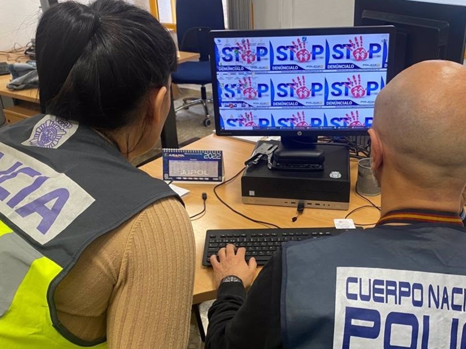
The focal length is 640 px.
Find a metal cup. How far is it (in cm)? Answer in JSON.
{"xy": [366, 179], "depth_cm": 164.4}
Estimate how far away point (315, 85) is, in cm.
159.1
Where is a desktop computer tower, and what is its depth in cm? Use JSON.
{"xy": [301, 183], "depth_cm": 159.4}
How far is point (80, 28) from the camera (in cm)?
113.2
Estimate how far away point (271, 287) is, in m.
1.086
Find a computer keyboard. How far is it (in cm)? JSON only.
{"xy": [261, 240], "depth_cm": 147.7}
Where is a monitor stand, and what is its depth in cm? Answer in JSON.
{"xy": [298, 154], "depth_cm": 163.1}
